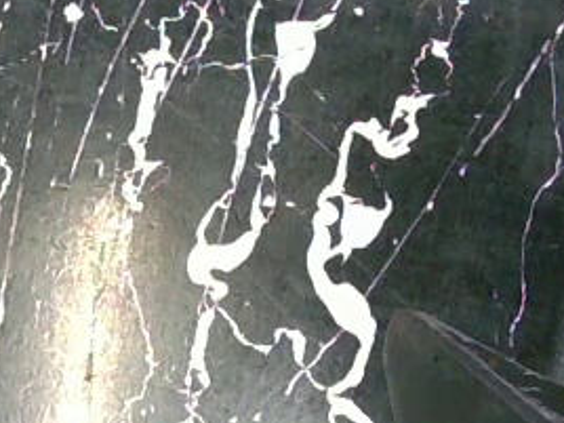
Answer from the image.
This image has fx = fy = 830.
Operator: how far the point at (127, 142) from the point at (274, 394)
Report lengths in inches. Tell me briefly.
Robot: Somewhere around 3.9 inches.
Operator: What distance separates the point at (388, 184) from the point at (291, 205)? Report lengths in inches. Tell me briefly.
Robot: Somewhere around 1.2 inches.
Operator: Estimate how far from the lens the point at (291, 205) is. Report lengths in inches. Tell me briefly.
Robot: It's roughly 10.8 inches from the lens.
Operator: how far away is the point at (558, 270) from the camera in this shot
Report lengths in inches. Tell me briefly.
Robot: Depth: 10.4 inches.
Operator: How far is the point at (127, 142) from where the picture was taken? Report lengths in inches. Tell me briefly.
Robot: I'd estimate 11.2 inches.
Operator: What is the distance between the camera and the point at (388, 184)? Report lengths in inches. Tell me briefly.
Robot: The point at (388, 184) sits about 10.7 inches away.
